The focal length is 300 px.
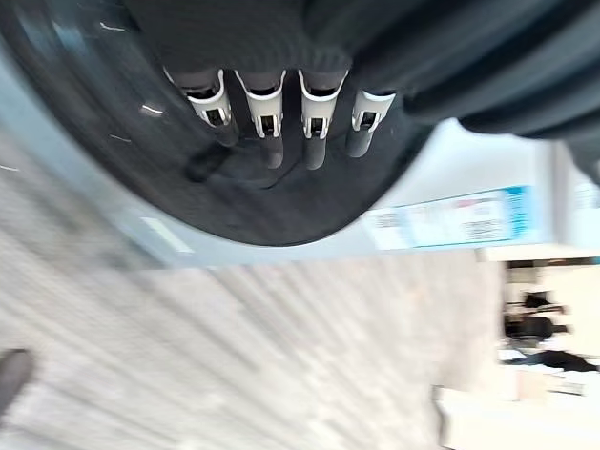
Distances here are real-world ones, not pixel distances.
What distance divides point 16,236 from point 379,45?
60.2 centimetres

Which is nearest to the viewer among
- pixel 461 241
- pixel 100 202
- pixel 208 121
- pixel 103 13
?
pixel 208 121

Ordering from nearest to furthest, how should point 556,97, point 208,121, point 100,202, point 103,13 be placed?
point 556,97, point 208,121, point 103,13, point 100,202

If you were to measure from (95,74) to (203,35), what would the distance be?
226mm

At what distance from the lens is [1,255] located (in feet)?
1.46

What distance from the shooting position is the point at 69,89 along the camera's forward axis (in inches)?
9.15

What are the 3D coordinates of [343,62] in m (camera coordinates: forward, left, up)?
(0.066, -0.009, 0.035)

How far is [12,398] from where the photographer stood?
1.377ft

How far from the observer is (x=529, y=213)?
234 millimetres

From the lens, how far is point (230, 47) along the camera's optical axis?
6.7 centimetres

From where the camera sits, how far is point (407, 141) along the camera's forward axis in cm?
20.4

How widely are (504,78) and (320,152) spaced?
103 mm

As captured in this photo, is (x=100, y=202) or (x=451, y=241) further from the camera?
(x=100, y=202)

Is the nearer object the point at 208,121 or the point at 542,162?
the point at 208,121

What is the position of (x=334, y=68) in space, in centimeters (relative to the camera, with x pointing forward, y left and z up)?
(6.9, -0.8, 3.5)

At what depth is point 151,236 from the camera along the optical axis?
56.1 centimetres

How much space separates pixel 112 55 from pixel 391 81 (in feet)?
0.81

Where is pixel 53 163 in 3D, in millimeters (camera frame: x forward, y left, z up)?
(498, 400, 99)

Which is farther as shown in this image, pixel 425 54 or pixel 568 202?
pixel 568 202

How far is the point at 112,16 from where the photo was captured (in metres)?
0.21

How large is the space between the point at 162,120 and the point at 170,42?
205 millimetres

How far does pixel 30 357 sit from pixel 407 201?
1.910ft

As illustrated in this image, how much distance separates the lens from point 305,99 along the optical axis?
0.11m
